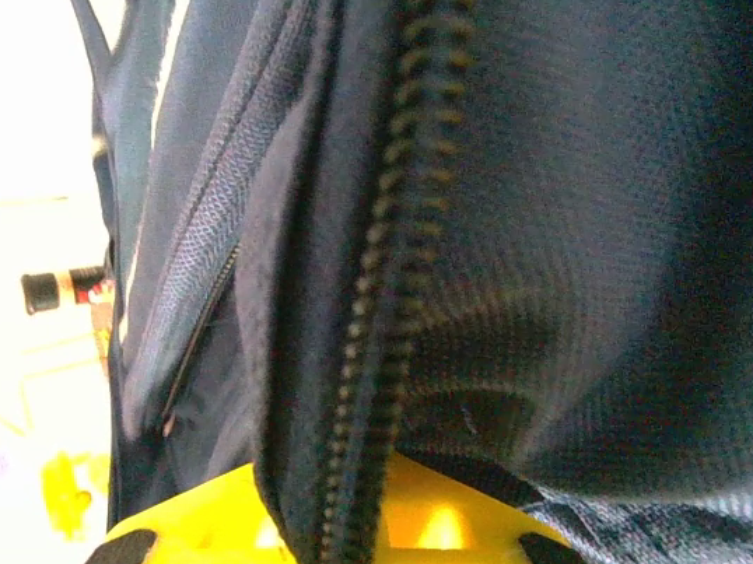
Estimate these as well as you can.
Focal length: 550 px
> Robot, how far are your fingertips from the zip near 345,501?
3.2 cm away.
